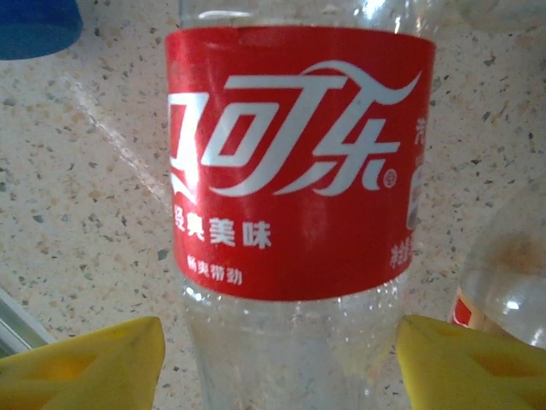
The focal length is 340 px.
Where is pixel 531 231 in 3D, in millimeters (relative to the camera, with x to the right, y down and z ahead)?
(94, 9, 121)

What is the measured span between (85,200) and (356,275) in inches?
4.03

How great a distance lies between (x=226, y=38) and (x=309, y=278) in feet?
0.137

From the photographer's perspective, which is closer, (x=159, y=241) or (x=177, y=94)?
(x=177, y=94)

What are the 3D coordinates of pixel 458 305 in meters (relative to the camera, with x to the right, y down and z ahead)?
(0.072, 0.038, 0.129)

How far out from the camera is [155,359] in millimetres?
88

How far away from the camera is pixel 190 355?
0.137m

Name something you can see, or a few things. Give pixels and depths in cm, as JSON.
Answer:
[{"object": "red-labelled cola bottle", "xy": [290, 162], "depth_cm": 5.4}, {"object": "table", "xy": [77, 171], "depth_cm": 11.7}]

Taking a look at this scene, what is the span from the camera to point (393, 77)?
54mm

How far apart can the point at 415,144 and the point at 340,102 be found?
20 millimetres

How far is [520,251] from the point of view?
12.3 centimetres

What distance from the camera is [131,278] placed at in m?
0.128

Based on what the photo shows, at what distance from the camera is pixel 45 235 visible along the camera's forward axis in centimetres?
12.4

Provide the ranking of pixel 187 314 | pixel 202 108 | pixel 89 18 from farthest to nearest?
pixel 187 314 → pixel 89 18 → pixel 202 108

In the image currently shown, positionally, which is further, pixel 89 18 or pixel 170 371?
pixel 170 371

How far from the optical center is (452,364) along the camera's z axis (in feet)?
0.214

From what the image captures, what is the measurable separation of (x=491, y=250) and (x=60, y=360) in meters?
0.138

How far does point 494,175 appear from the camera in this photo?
0.116m
